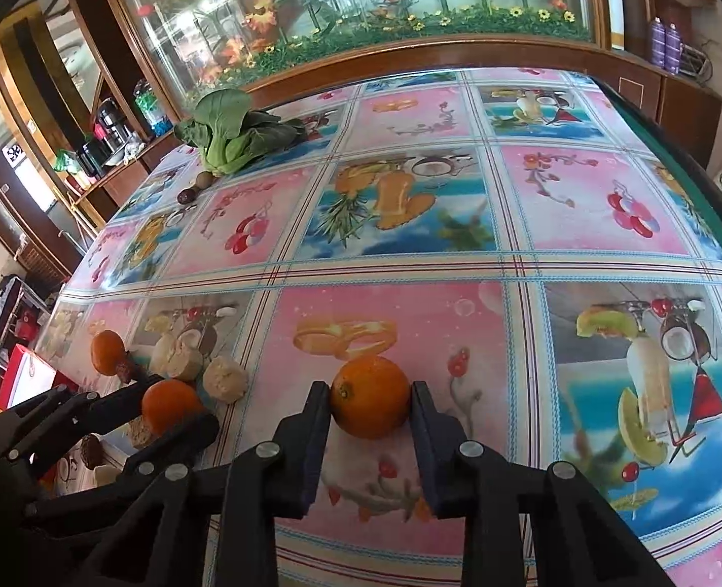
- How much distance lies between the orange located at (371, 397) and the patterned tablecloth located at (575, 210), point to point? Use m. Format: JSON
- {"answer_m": 0.165}
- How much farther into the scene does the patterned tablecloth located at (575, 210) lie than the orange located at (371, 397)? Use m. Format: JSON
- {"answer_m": 0.054}
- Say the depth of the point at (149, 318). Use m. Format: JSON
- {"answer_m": 0.204}
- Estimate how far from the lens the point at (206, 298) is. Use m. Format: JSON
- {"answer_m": 0.194}
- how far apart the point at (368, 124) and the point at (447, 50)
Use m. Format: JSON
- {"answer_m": 0.811}
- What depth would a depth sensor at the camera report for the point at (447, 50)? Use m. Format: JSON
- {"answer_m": 0.755}
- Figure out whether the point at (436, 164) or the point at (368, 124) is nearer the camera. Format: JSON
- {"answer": "point at (436, 164)"}
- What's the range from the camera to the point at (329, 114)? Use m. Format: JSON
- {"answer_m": 0.334}
